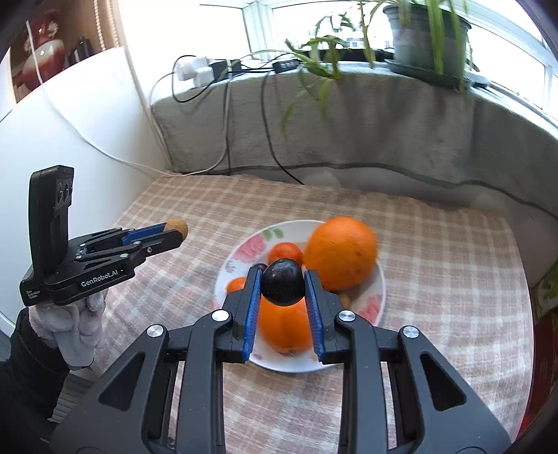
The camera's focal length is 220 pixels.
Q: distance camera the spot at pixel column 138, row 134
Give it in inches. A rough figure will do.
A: I'd estimate 17in.
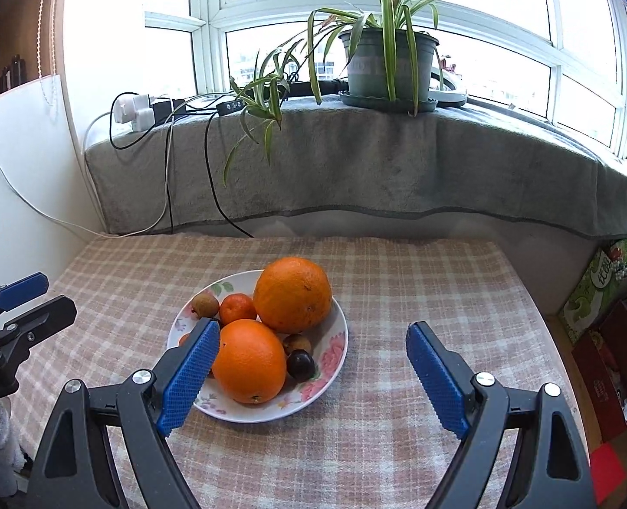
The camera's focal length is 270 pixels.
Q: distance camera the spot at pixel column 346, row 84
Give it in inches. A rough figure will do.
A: I'd estimate 17in.
